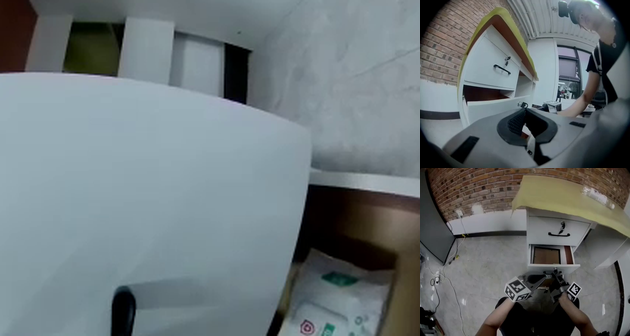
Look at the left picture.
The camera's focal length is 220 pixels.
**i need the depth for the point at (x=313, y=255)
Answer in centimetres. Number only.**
27.9

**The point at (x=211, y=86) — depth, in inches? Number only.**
32.2

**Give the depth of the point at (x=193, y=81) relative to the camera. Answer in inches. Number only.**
31.4

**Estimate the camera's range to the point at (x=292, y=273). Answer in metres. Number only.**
0.269

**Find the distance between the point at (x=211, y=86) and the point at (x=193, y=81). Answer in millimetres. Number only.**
62

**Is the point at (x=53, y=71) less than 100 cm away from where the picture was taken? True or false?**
true

